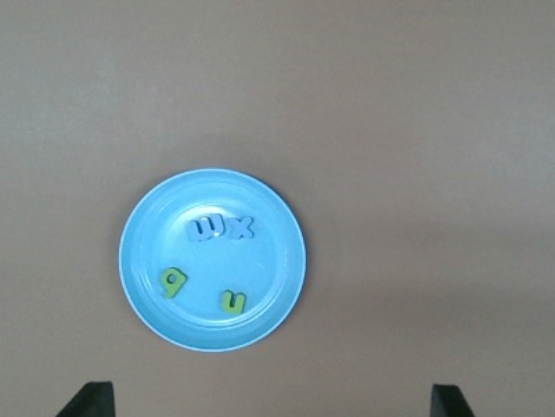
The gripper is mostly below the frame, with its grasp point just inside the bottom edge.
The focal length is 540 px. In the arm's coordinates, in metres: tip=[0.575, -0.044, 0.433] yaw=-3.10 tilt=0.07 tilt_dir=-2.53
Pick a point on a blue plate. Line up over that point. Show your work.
Blue plate: at (211, 241)
Going straight down, the gripper lands at: (274, 249)
Gap right in the image ≈ -0.070 m
Gap up in the image ≈ 0.011 m
Image right, in the arm's axes = (cos(yaw), sin(yaw)) = (cos(-3.10), sin(-3.10)) = (-0.999, -0.042)
Image up, in the arm's axes = (-sin(yaw), cos(yaw)) = (0.042, -0.999)
Move = gap right · image right + gap up · image up = -0.070 · (-0.999, -0.042) + 0.011 · (0.042, -0.999) = (0.070, -0.008) m
New position = tip + move = (0.575, -0.044) + (0.070, -0.008) = (0.645, -0.052) m
Length of the move = √(0.070² + (-0.008)²) = 0.070 m
Lined up to begin with (within 0.02 m)? 0.070 ≥ 0.02, so no
